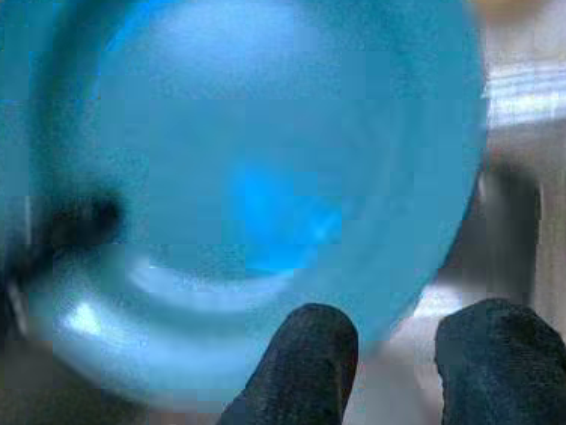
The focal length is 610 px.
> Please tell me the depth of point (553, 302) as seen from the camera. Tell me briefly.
I'd say 11 in.
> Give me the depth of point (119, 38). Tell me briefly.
About 11 in from the camera.
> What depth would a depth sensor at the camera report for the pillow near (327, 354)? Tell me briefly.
I'd need a view that shows the pillow, and this one doesn't.
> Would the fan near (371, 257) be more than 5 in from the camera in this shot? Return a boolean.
I don't see a fan.
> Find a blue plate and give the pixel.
(238, 165)
